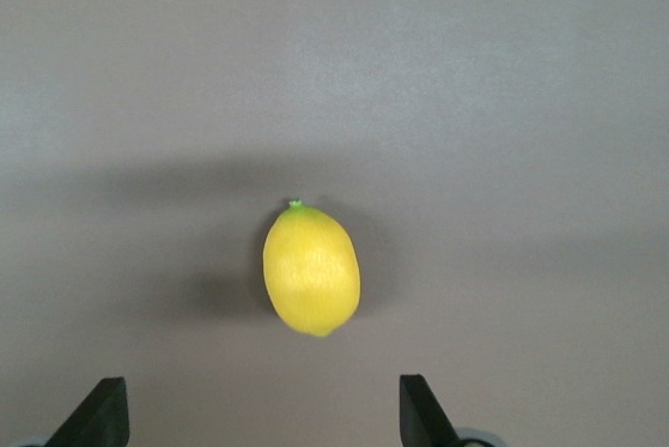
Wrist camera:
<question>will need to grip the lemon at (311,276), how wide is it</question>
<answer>Around 5.8 centimetres across.</answer>
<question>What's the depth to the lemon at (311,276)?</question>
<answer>27.2 centimetres.</answer>
